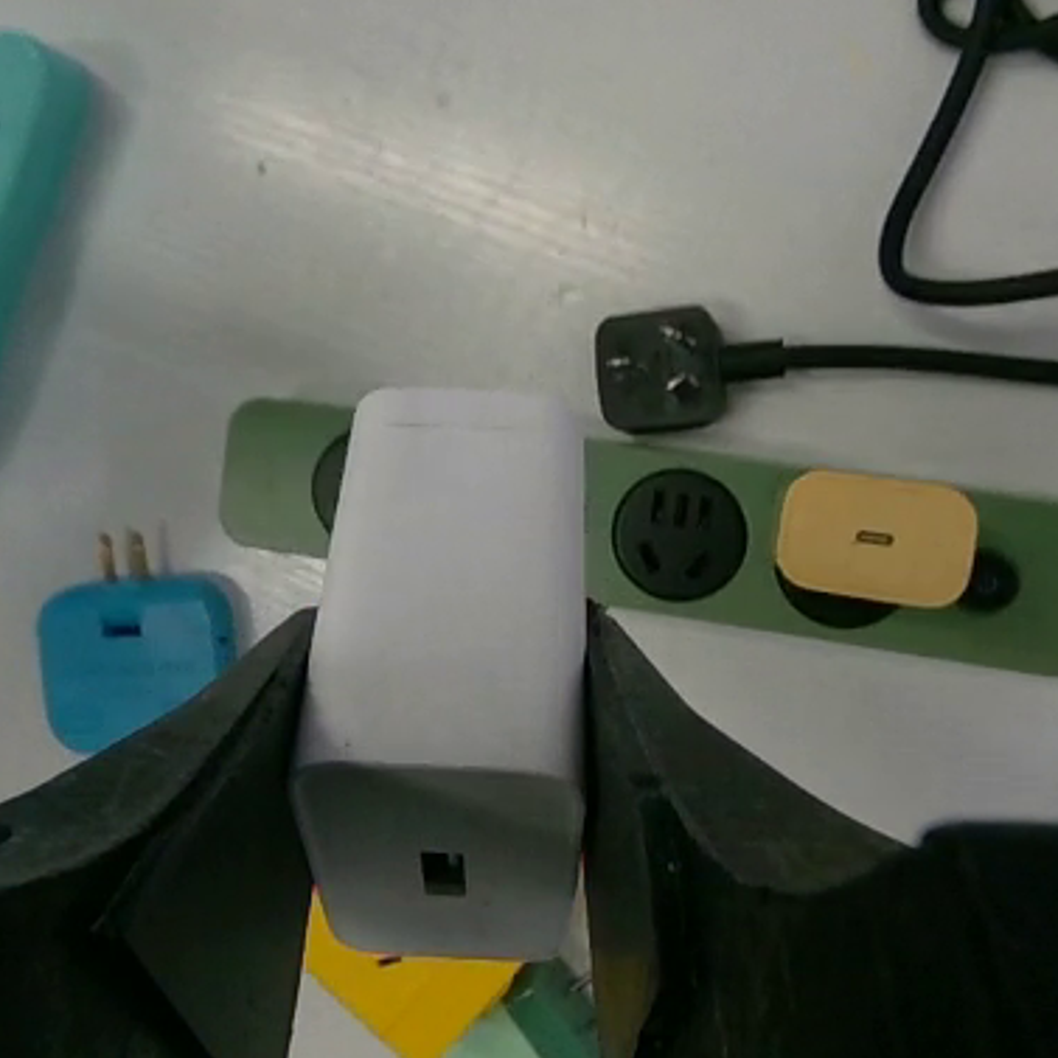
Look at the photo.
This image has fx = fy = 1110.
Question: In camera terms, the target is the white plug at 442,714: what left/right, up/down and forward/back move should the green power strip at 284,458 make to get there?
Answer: Right 5.7 cm, then down 3.4 cm, then back 21.7 cm.

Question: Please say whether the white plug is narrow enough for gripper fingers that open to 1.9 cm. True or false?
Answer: False.

